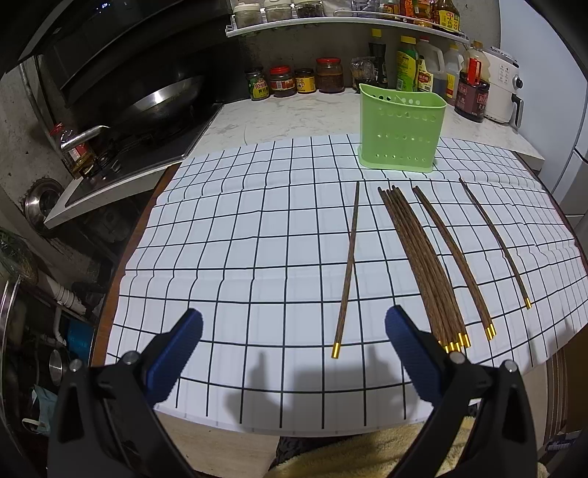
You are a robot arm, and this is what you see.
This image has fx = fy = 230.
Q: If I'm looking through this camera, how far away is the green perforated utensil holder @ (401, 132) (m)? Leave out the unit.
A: 0.296
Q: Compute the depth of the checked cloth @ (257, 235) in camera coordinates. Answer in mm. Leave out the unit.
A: 302
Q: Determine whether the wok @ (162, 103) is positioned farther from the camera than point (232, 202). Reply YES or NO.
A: YES
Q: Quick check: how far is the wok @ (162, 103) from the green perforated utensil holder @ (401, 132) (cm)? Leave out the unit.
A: 62.0
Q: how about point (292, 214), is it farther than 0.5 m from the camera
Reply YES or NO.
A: NO
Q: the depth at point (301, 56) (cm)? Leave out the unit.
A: 58.8
